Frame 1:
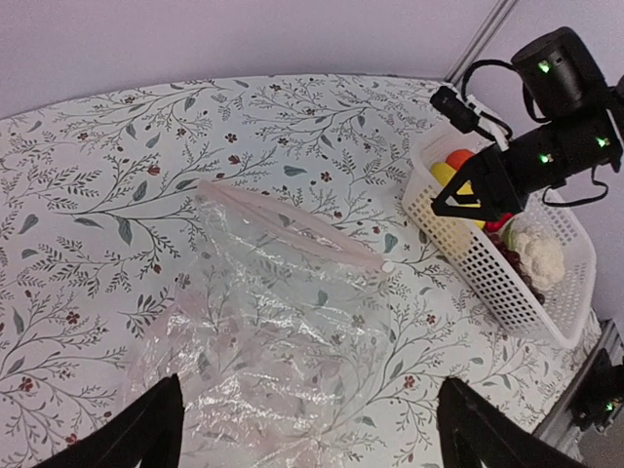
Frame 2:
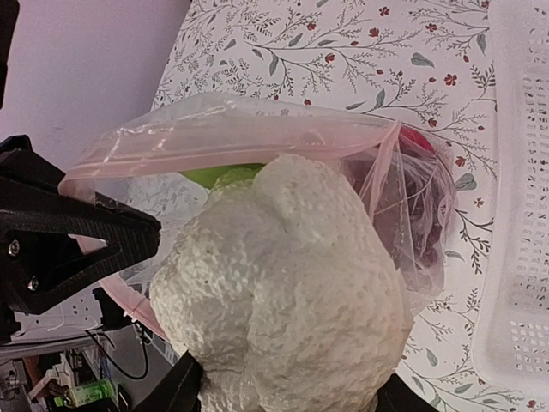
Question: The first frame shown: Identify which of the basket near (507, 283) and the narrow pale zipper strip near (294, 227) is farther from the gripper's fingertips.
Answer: The basket.

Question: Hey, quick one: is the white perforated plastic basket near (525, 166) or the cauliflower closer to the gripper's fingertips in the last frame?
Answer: The cauliflower.

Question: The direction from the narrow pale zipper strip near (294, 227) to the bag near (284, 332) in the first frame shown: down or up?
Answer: Down.

